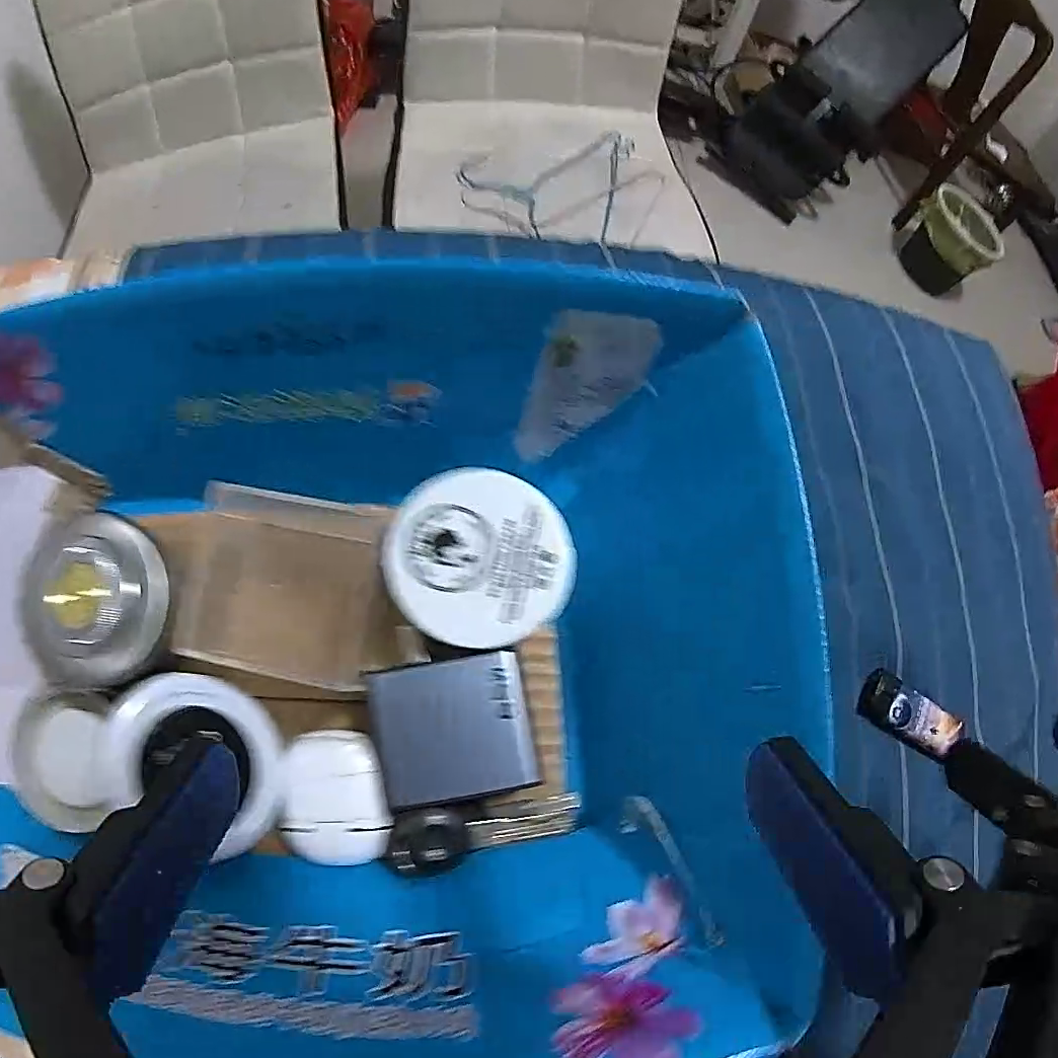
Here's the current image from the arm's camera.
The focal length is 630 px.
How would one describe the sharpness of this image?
The image is somewhat soft, with visible motion blur on the printed text and many of the objects.

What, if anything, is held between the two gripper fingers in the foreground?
Nothing

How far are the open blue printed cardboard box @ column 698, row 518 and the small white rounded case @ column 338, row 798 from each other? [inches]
The real-world distance between the open blue printed cardboard box @ column 698, row 518 and the small white rounded case @ column 338, row 798 is approximately 6.5 in.

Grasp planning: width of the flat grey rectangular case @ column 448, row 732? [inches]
The flat grey rectangular case @ column 448, row 732 measures 2.2 in across.

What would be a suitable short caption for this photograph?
Robot gripper above a blue box of assorted items

